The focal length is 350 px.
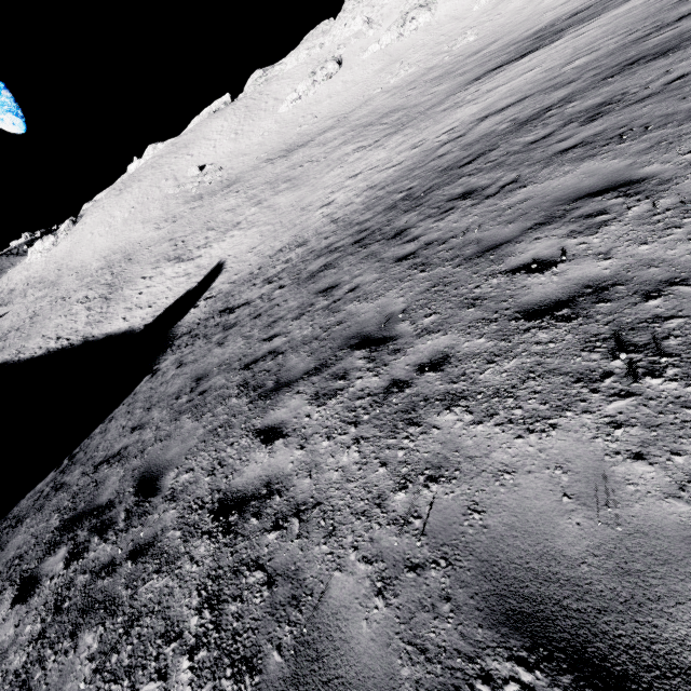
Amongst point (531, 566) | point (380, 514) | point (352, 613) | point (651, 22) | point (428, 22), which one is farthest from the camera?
point (428, 22)

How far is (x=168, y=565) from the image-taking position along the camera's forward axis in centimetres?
369

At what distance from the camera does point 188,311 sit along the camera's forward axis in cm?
2444

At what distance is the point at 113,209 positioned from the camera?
63.2 m

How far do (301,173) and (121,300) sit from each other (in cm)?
2218

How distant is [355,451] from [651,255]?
12.3 feet

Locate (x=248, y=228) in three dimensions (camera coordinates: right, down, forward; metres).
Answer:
(-9.00, -10.91, 32.19)

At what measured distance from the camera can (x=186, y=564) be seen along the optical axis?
357 centimetres

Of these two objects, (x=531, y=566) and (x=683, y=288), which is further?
(x=683, y=288)

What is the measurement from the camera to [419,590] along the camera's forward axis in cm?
225

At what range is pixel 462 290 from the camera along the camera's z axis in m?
4.95

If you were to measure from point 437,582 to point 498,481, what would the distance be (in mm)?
818

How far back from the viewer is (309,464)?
3.79 m

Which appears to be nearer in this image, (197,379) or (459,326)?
(459,326)

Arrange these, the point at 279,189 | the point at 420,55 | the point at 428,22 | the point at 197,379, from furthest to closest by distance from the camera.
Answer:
1. the point at 428,22
2. the point at 420,55
3. the point at 279,189
4. the point at 197,379

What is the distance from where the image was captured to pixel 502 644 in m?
1.84

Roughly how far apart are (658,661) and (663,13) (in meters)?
20.0

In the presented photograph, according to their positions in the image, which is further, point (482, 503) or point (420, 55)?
point (420, 55)

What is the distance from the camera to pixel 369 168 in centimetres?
2280

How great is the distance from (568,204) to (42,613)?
8.99 m

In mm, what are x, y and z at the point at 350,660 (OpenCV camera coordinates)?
(30, 1941, 2131)

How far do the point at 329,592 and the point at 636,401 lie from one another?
2627 mm

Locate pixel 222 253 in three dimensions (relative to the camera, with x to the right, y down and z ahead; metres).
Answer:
(-11.13, -8.39, 31.39)
